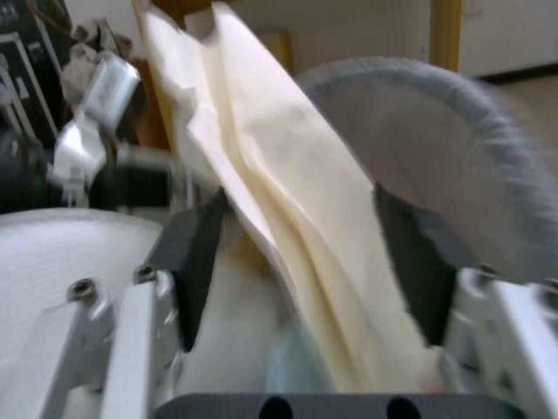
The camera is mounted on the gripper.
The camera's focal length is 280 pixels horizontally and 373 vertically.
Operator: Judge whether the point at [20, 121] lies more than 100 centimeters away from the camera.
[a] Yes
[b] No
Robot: [a] Yes
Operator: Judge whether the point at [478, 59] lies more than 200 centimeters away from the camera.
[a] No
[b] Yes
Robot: [a] No
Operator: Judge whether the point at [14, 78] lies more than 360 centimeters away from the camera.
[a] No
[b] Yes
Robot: [a] No
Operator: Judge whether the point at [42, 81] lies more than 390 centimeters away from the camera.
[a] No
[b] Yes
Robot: [a] No
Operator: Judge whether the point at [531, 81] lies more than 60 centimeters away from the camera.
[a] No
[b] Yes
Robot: [b] Yes
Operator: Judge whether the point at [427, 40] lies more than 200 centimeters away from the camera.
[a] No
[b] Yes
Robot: [a] No
